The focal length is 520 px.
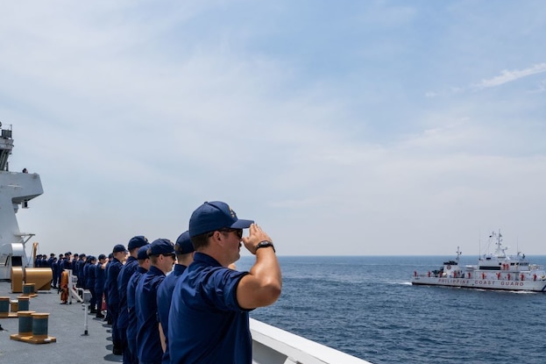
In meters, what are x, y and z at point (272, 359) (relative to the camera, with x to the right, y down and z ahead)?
(-0.02, 1.41, 4.00)

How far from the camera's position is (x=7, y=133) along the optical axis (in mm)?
21408

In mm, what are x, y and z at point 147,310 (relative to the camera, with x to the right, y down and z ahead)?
(-1044, 1063, 4127)

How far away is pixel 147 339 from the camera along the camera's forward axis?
395 centimetres

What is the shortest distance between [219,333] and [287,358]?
5.28 ft

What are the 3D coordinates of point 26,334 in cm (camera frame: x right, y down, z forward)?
(-421, 259, 824)

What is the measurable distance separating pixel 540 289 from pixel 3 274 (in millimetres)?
55405

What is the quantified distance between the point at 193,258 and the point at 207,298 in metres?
0.33

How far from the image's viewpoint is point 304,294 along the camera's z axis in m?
58.6

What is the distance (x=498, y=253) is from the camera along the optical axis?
63289mm

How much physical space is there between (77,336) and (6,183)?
12.9 meters

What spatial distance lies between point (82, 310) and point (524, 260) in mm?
61025

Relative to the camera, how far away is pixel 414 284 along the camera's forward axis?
244ft

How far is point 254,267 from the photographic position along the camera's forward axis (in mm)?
2008

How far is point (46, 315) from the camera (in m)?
8.06

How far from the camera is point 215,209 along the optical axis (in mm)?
2358

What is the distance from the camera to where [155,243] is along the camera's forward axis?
4949 mm
